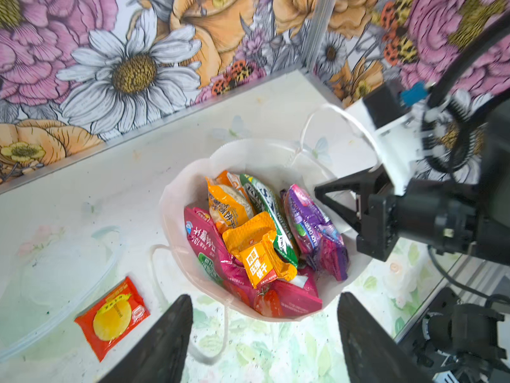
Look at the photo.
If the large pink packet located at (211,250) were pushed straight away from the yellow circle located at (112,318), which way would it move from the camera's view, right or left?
Right
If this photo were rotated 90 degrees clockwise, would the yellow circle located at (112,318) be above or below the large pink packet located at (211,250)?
Above
